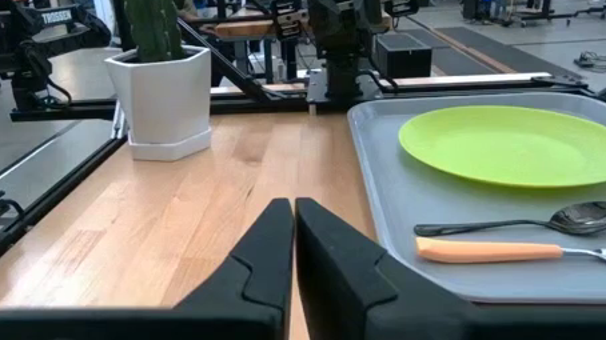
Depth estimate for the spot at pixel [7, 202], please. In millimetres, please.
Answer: 431 millimetres.
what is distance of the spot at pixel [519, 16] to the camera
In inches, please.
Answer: 190.0 inches.
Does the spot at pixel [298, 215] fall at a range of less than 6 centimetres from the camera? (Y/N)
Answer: N.
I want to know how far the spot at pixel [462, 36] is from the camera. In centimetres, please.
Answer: 445.5 centimetres.
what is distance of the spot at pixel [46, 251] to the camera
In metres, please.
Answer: 0.393 metres.
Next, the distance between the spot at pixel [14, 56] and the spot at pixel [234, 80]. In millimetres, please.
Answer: 408 millimetres.
